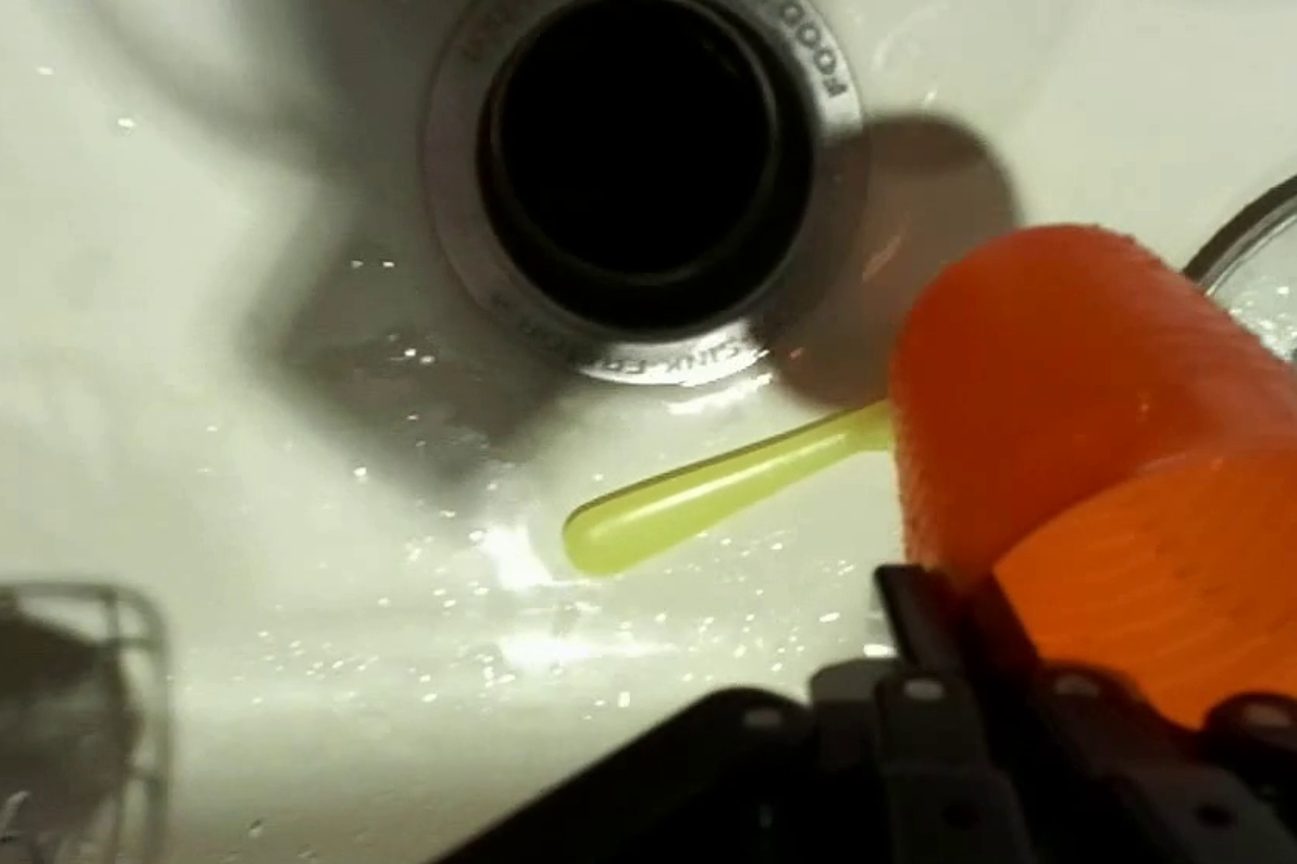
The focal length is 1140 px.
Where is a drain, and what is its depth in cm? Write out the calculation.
Location: (641, 127)
Endpoints: (485, 107), (802, 213)
Span in pixels = sqrt((802 - 485)^2 + (213 - 107)^2) = 334 px
True span ≈ 8.6 cm
Depth = focal length * true span / span in pixels = 1140 * 8.6 / 334 = 29.4 cm
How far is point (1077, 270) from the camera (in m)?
0.184
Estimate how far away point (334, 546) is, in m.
0.322
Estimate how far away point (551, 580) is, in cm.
33.9
